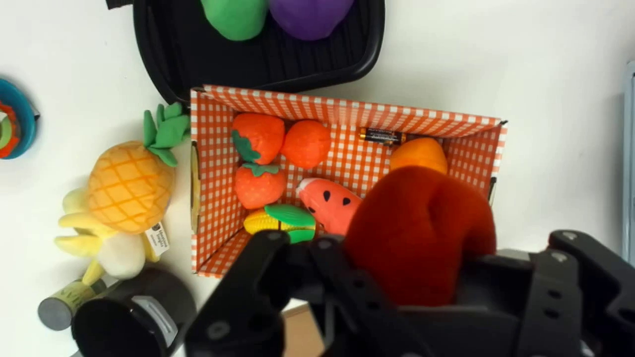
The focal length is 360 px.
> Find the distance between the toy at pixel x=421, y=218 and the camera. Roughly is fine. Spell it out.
Five inches.
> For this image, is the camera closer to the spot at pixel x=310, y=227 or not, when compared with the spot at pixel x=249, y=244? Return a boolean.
False
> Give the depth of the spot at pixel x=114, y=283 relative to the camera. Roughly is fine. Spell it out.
Sixteen inches.
